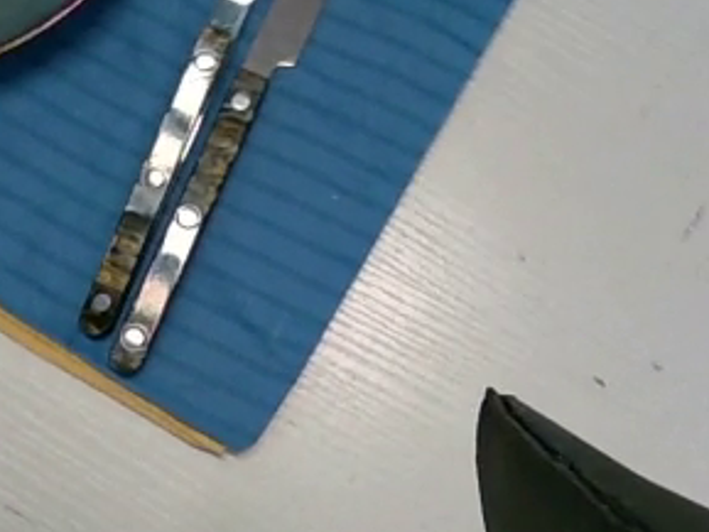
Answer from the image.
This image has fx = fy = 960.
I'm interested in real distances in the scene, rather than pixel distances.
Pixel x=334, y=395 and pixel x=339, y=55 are 12.3 cm apart.
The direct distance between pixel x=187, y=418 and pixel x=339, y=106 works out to 12.3 cm.
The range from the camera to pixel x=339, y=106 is 34.8 cm.
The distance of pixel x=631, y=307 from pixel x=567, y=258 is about 2.9 cm.
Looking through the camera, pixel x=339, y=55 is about 35.2 cm away.
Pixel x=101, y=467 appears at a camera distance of 32.2 cm.
